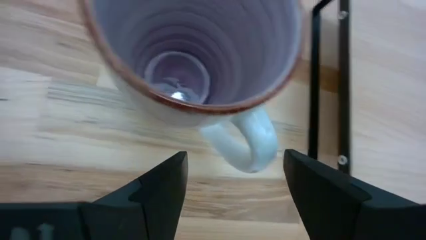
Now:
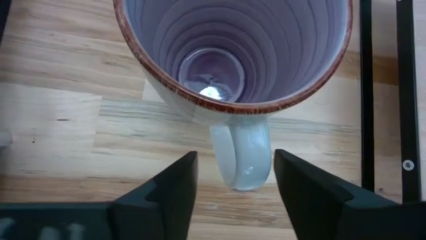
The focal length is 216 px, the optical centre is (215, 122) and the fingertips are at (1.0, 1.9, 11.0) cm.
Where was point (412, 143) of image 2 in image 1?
[345, 140]
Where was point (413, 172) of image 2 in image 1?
[345, 166]
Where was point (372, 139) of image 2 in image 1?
[316, 138]
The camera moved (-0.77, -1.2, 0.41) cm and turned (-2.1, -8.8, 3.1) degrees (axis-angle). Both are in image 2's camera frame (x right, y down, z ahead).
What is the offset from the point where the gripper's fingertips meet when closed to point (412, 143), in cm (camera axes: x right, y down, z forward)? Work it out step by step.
In image 1: (345, 140)
Lens distortion: small
With the camera's turn undone = (345, 140) rotated by (2.1, 8.8, -3.1) degrees = (396, 125)
Shift in y = 125 - 143 = -18 px
Pixels from centre = 125 - 122 = 3 px
Depth = (focal length · move down - pixels from centre · move ahead) / shift = (216 · (-1.2) - 3 · 0.41) / (-18) = (-259.2 - 1.23) / (-18) = -260.43 / (-18) = 14.5 cm
Right of the camera ≈ 13.4 cm
Down from the camera ≈ 1.5 cm
Offset = (right, down, depth) - fingertips = (13.4, 1.5, 14.5) - (1.0, 1.9, 11.0) = (12.4, -0.4, 3.5) cm
Between the fingers? no
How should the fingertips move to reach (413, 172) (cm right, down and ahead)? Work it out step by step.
In image 1: (345, 166)
Lens distortion: small
With the camera's turn undone = (345, 166) rotated by (2.1, 8.8, -3.1) degrees = (396, 154)
Shift in y = 154 - 172 = -18 px
Pixels from centre = 154 - 122 = 32 px
Depth = (focal length · move down - pixels from centre · move ahead) / shift = (216 · (-1.2) - 32 · 0.41) / (-18) = (-259.2 - 13.12) / (-18) = -272.32 / (-18) = 15.1 cm
Right of the camera ≈ 14.0 cm
Down from the camera ≈ 3.6 cm
Offset = (right, down, depth) - fingertips = (14.0, 3.6, 15.1) - (1.0, 1.9, 11.0) = (13.0, 1.7, 4.1) cm
Between the fingers? no
